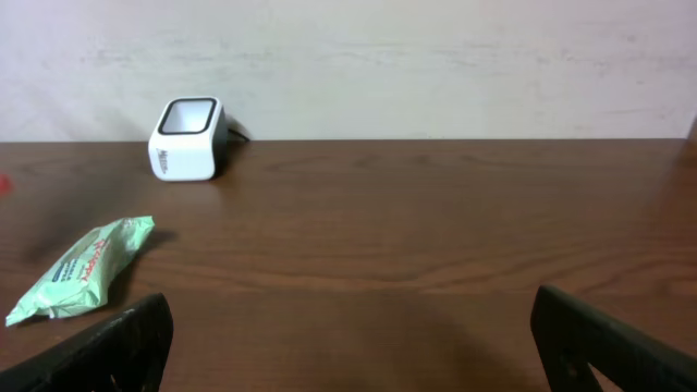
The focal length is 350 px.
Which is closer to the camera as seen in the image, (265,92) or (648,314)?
(648,314)

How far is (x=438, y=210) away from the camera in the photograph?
41.5 centimetres

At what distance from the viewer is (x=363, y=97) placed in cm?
56.6

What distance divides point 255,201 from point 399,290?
22.3 cm

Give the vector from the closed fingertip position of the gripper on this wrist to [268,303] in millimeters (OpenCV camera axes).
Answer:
(-66, 58, 208)

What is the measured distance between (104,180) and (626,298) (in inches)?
25.02

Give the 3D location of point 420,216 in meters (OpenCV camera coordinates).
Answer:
(0.087, 0.025, 0.406)

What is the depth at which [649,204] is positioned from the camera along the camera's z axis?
1.353 ft

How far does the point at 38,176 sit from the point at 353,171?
18.71 inches

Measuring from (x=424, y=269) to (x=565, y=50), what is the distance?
426mm

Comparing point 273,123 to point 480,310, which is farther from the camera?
point 273,123

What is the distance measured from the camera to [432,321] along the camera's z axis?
281 millimetres

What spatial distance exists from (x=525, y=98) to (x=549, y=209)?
0.757ft

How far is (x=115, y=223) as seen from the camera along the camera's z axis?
1.128 ft

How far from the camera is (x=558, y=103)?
1.840 ft

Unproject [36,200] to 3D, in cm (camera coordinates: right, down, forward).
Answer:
(-41.1, 0.8, 46.5)

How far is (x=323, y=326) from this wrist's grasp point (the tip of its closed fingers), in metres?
0.199

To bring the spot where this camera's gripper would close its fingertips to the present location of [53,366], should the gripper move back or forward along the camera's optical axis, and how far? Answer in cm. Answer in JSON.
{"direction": "back", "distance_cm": 3.4}

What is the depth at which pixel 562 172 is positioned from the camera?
1.588ft

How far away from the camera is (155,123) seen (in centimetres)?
60.1

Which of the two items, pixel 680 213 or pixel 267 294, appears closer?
pixel 267 294

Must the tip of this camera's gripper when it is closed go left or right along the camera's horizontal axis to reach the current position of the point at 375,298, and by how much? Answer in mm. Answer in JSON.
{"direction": "right", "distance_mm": 26}

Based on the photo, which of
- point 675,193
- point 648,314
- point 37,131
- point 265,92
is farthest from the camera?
point 37,131

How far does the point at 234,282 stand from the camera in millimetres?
326

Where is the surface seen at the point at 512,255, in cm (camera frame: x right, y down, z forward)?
(16.3, 5.9, 34.4)

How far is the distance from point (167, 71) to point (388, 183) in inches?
15.46

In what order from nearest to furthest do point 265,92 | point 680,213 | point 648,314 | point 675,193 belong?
point 648,314 → point 680,213 → point 675,193 → point 265,92
